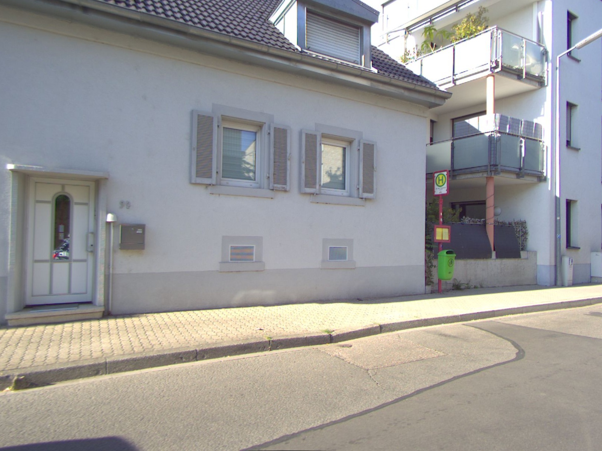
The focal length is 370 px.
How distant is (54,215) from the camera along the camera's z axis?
5.78 metres

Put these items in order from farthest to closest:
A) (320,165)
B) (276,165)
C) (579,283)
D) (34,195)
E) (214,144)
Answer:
(579,283) → (320,165) → (276,165) → (214,144) → (34,195)

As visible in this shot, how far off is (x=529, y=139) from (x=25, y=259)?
44.1 ft

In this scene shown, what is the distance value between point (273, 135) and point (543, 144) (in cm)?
955

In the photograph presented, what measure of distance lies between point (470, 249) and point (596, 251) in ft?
19.3

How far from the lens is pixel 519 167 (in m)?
11.5

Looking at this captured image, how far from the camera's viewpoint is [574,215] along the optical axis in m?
13.1

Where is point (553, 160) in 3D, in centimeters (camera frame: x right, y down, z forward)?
(802, -200, 1208)

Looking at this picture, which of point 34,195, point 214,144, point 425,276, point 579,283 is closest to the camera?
point 34,195

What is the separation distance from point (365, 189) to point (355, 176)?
0.42 metres

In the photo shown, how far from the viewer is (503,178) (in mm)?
12919

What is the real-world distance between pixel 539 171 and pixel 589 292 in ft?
12.8

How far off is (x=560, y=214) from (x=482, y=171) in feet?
11.7

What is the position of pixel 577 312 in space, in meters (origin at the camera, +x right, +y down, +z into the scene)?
(5.21, 1.59, 7.16)

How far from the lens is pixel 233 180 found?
6891 mm

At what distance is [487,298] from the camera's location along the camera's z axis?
7.77 meters

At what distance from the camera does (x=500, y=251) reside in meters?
11.5

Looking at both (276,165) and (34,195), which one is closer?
(34,195)

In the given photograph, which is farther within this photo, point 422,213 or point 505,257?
point 505,257

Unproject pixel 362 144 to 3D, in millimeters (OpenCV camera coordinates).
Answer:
(1367, -1761, 8380)

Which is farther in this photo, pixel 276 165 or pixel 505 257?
pixel 505 257

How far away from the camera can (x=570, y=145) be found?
12936 millimetres

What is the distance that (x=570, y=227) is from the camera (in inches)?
514
